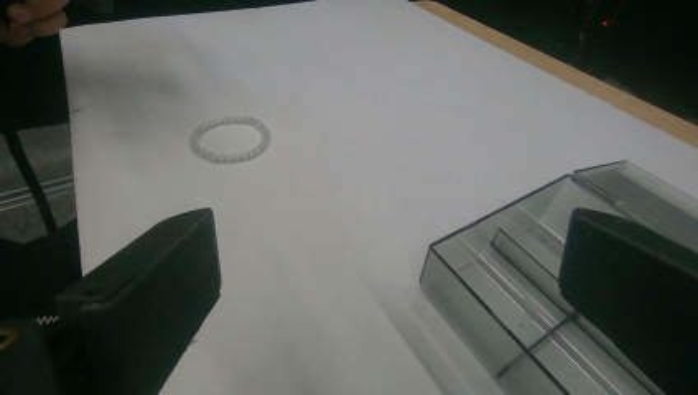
- Would the spot at pixel [399, 120] be more than 700 mm from the camera in this shot? (yes/no)
- no
- Would the spot at pixel [596, 306] be more than 200 mm from the camera in this shot? (yes/no)
- no
- Would the spot at pixel [418, 262] be more than 100 mm from the camera in this shot? (yes/no)
- yes
- Would the spot at pixel [254, 88] be more than 790 mm from the camera in this shot? (yes/no)
- no
